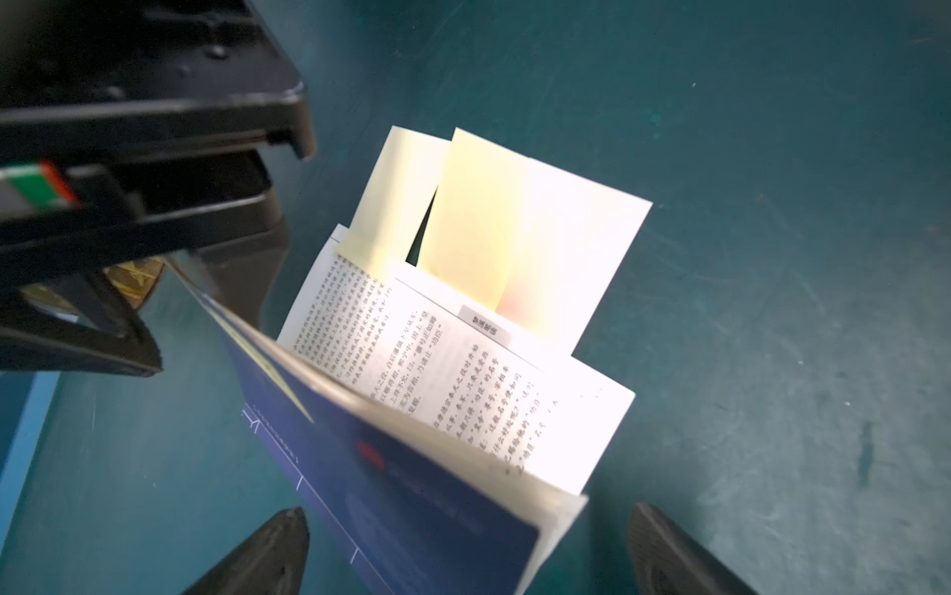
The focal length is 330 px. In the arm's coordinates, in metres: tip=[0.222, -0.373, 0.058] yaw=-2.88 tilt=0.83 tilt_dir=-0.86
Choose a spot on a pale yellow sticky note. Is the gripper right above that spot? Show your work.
Pale yellow sticky note: pixel (514, 242)
Where the gripper would land: (515, 470)
Offset right in the image ≈ 0.002 m
Offset up in the image ≈ 0.091 m
Image right, in the arm's axes = (cos(yaw), sin(yaw)) = (cos(-2.88), sin(-2.88)) = (-0.966, -0.259)
Image up, in the arm's axes = (-sin(yaw), cos(yaw)) = (0.259, -0.966)
Move = offset right * image right + offset up * image up = 0.002 * (-0.966, -0.259) + 0.091 * (0.259, -0.966) = (0.022, -0.088) m
Target = tip + move = (0.222, -0.373) + (0.022, -0.088) = (0.244, -0.461) m
Distance to move = sqrt(0.022^2 + (-0.088)^2) = 0.091 m
Lined up (within 0.02 m)? 0.091 >= 0.02, so no
